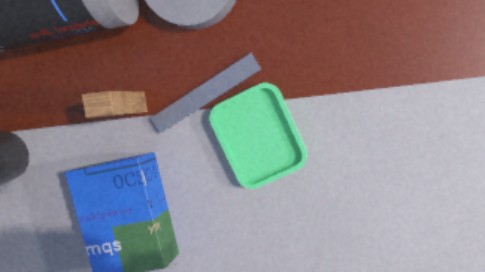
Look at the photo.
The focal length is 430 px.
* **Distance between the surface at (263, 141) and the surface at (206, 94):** 0.06 m
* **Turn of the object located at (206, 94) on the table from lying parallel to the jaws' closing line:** 30°
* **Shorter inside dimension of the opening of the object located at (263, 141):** 0.05 m
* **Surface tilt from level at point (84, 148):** 0°
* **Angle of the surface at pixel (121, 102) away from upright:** 0°
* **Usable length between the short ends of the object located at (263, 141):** 0.06 m
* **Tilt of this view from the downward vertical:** 11°
